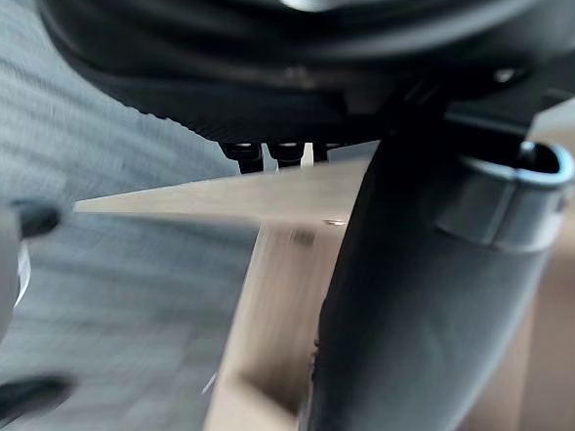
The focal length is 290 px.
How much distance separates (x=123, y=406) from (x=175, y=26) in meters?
0.829

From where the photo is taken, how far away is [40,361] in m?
0.555

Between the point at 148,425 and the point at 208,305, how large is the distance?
0.297 m

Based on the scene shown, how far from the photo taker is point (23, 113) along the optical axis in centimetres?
53.6

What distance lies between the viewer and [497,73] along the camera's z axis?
0.042 m

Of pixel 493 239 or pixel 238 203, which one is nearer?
pixel 493 239

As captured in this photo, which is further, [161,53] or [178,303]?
[178,303]

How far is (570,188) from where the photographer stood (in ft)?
0.135

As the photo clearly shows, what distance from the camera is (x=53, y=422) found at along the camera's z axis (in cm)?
56.7

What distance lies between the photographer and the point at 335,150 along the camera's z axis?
0.103 meters

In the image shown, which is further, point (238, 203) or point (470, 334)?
point (238, 203)

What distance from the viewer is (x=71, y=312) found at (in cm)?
58.6

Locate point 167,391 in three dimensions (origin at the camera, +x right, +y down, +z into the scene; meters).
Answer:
(-0.290, 0.426, 0.708)

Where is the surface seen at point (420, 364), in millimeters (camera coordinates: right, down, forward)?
(23, 26, 49)

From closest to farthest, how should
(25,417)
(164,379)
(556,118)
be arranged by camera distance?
(556,118) → (25,417) → (164,379)

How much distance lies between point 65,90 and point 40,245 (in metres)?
0.289

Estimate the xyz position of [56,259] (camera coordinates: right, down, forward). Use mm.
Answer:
(-433, 83, 569)

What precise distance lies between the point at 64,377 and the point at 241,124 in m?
0.747

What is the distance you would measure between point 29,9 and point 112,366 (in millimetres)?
693

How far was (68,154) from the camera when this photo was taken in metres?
0.577

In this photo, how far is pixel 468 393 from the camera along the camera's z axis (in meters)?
0.050

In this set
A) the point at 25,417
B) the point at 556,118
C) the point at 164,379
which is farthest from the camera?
the point at 164,379

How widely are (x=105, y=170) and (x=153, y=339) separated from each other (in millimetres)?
387
